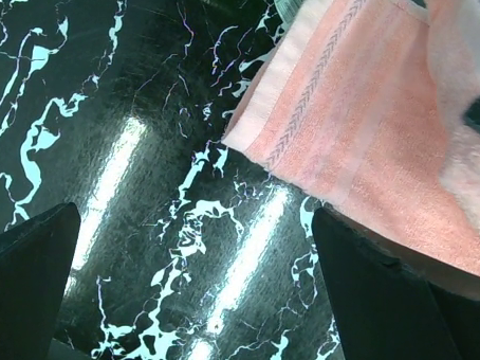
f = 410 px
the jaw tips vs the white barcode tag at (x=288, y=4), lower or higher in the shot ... lower
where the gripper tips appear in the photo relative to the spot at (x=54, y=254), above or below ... above
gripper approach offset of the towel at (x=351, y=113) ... 14 cm
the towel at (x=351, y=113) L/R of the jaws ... right
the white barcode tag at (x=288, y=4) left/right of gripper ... right
